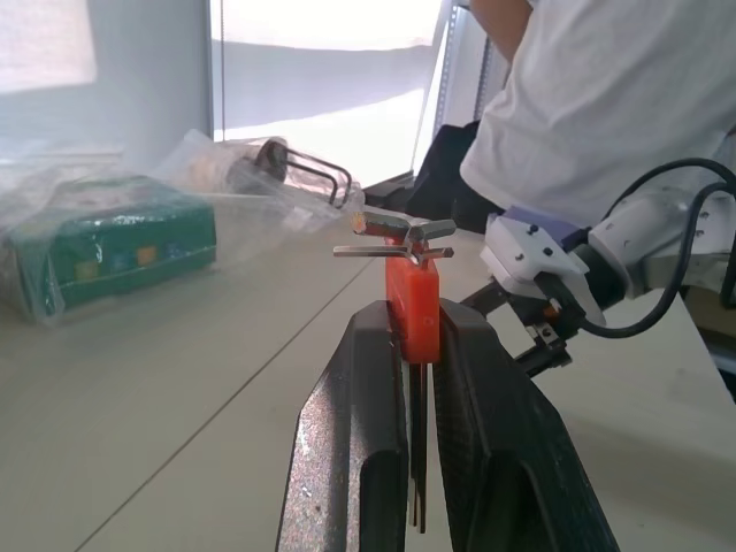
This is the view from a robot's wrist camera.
[request] What distance separates the white shirt @ 622,104 from the camera, in centimetres?
[reply] 63.6
[request] What distance separates the small red-orange clip block @ 412,306 from the camera, in centimetres?
[reply] 8.2
[request] What distance separates the spot at 99,309 from the camera, in centimetres?
[reply] 40.7
[request] What distance separates the spot at 145,519 from the camera, in centimetres?
[reply] 24.3
[request] What distance separates the spot at 29,292 from the camera, in centimetres?
[reply] 36.4
[request] What distance separates the spot at 661,411 from the camera, in centimetres?
[reply] 37.3
[request] From this vantage point, how far off is the spot at 585,28, in centimetres?
[reply] 63.3
[request] How far apart, point to point, are the small red-orange clip block @ 412,306 and the spot at 29,292, in centimetres?
[reply] 39.9
